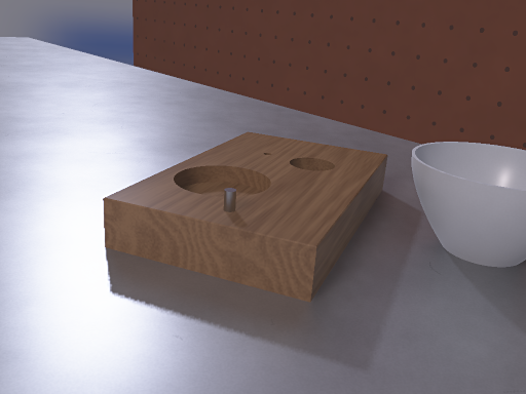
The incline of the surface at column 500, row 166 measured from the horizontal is 73°.
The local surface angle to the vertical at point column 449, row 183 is 9°.
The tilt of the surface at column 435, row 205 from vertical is 24°.
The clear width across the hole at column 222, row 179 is 5.0 centimeters.
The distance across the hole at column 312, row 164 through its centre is 2.7 centimeters.
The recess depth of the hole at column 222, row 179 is 1.0 centimeters.
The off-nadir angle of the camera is 70°.
